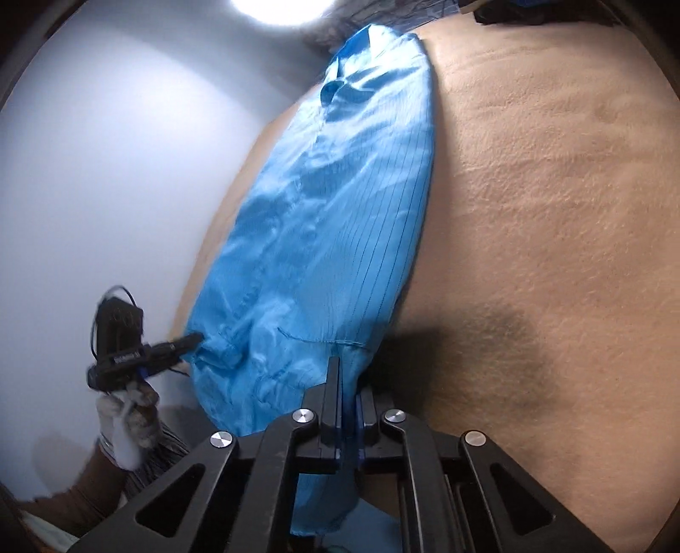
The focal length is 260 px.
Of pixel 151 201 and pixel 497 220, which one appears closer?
pixel 497 220

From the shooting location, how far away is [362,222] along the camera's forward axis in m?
0.15

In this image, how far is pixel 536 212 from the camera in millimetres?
95

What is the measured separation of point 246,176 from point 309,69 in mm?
744

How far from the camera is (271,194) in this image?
0.27m

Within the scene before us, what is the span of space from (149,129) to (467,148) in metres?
0.74

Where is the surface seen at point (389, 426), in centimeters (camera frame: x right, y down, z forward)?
(1.5, 4.3, 7.5)

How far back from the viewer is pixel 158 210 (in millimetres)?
498

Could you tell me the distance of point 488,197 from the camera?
11.7 cm

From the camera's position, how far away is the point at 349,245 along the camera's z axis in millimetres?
146

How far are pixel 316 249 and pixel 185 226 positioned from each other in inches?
21.43

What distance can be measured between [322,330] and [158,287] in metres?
0.56

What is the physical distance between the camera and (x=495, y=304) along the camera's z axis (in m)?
0.10

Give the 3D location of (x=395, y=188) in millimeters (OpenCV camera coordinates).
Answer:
(32, -62, 144)

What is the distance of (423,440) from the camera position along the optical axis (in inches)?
2.59

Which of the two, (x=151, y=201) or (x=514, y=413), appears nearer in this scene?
(x=514, y=413)
